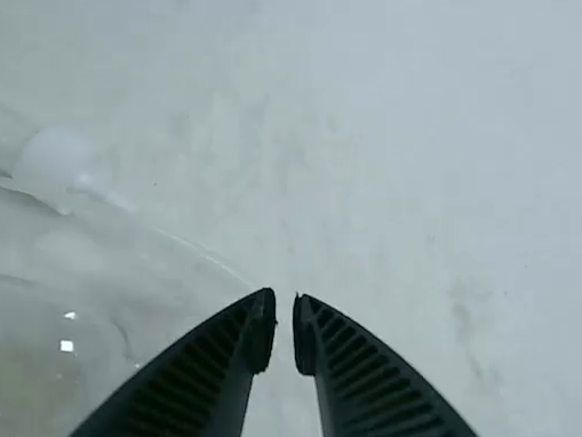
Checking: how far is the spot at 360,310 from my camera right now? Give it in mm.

195 mm from the camera.

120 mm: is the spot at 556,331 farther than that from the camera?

Yes

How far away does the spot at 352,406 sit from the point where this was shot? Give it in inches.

About 3.6 in from the camera.

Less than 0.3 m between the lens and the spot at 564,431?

Yes

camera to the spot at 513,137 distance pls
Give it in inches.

Depth: 10.9 in.

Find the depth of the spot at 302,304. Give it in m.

It's 0.134 m away.

